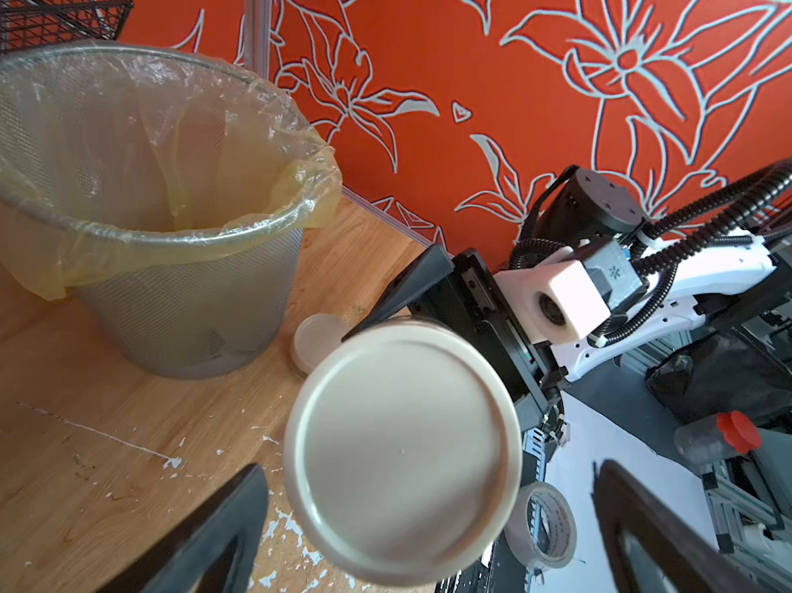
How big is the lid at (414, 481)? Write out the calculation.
Real size ≈ 8.2 cm
Edges: (349, 339), (456, 571)
Size in pixels = √((456 − 349)² + (571 − 339)²) = 255 px
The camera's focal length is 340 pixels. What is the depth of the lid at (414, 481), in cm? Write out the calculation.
Distance from the camera = focal length × real size ÷ size in pixels = 340 × 8.2 ÷ 255 = 10.9 cm
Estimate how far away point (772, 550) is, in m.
0.66
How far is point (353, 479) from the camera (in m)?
0.11
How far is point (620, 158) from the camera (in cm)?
61.4
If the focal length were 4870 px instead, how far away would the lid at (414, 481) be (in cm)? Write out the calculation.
Distance from the camera = focal length × real size ÷ size in pixels = 4870 × 8.2 ÷ 255 = 156.6 cm
